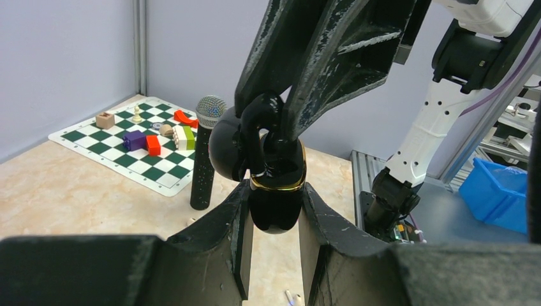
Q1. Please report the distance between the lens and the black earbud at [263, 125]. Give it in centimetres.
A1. 9.8 centimeters

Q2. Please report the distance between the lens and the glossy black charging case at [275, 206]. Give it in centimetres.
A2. 12.0 centimeters

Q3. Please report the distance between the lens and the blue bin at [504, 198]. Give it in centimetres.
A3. 67.2 centimeters

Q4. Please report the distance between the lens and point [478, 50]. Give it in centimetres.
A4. 39.9 centimeters

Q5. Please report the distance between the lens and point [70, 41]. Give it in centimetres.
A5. 61.5 centimeters

